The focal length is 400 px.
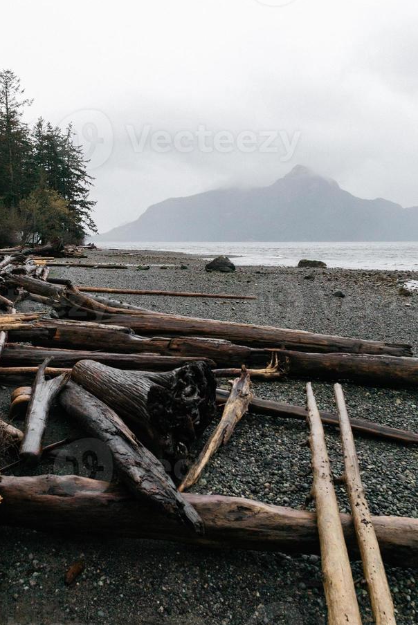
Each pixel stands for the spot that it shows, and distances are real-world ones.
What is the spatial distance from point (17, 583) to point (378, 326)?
9.43 metres

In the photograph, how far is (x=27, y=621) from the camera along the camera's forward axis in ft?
7.41

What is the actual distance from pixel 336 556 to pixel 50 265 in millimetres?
22925

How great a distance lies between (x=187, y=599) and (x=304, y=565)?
2.66ft

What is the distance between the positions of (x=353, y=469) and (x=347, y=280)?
20.4 m

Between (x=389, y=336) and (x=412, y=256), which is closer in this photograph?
(x=389, y=336)

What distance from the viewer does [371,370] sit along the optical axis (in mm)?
5866

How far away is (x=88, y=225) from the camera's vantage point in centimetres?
5519

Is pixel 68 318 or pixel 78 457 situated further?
pixel 68 318

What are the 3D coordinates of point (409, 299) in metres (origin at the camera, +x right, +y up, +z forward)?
(7.80, 0.52, 15.57)

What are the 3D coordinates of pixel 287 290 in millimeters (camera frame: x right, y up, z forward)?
(3306, 942, 16876)

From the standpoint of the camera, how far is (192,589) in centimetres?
251

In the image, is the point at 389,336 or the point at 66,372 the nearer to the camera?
the point at 66,372

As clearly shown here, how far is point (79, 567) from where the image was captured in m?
2.58

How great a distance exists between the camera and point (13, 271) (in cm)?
1356

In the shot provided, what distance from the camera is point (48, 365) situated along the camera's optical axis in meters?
5.16

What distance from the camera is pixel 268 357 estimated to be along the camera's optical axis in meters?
6.18

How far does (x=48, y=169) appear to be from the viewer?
168ft

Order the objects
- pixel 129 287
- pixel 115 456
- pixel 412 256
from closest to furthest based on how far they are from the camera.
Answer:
pixel 115 456 < pixel 129 287 < pixel 412 256

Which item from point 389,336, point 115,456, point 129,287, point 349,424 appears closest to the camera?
point 115,456

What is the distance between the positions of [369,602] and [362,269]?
108 ft

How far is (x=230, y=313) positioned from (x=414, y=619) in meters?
8.81

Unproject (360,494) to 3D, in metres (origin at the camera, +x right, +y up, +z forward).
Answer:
(1.11, -1.34, 2.93)
